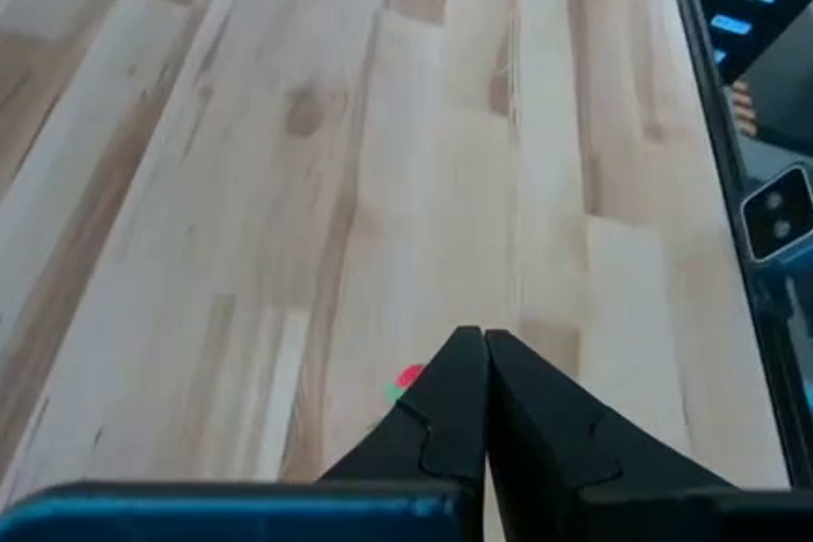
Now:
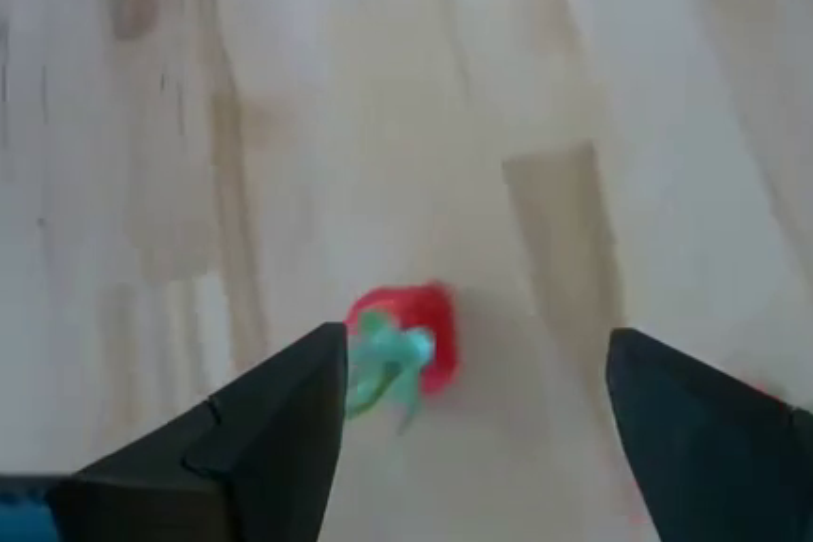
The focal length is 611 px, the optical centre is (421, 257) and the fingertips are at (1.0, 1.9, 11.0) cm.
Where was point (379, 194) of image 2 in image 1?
[434, 303]
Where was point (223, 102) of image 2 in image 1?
[345, 200]
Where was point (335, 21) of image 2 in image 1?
[436, 182]
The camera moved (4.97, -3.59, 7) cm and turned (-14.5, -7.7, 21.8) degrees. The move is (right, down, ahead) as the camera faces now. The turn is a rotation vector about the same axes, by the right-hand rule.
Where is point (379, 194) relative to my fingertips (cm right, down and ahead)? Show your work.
In image 1: (434, 303)
Lens distortion: small
With the camera's turn undone = (434, 303) rotated by (14.5, 7.7, -21.8) degrees = (503, 126)
Disparity in x = 503 - 379 = 124 px
Pixels from centre = 503 - 421 = 82 px
Depth = (focal length × move right - pixels from centre × move ahead) / disparity = (611 × 4.97 - 82 × 7) / 124 = (3036.67 - 574) / 124 = 2462.67 / 124 = 19.9 cm
Right of the camera = (x - centre x) × depth / focal length = (379 - 421) × 19.9 / 611 = -1.4 cm
Down from the camera = (y - centre y) × depth / focal length = (194 - 257) × 19.9 / 611 = -2.1 cm
From the fingertips = (right, down, depth) - fingertips = (-1.4, -2.1, 19.9) - (1.0, 1.9, 11.0) = (-2.4, -4.0, 8.9) cm
Between the fingers? no
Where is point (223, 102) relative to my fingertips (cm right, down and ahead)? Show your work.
In image 1: (345, 200)
Lens distortion: small
With the camera's turn undone = (345, 200) rotated by (14.5, 7.7, -21.8) degrees = (378, 61)
Disparity in x = 378 - 223 = 155 px
Pixels from centre = 378 - 421 = -43 px
Depth = (focal length × move right - pixels from centre × move ahead) / disparity = (611 × 4.97 - (-43) × 7) / 155 = (3036.67 - (-301)) / 155 = 3337.67 / 155 = 21.5 cm
Right of the camera = (x - centre x) × depth / focal length = (223 - 421) × 21.5 / 611 = -7.0 cm
Down from the camera = (y - centre y) × depth / focal length = (102 - 257) × 21.5 / 611 = -5.5 cm
From the fingertips = (right, down, depth) - fingertips = (-7.0, -5.5, 21.5) - (1.0, 1.9, 11.0) = (-8.0, -7.4, 10.5) cm
Between the fingers? no
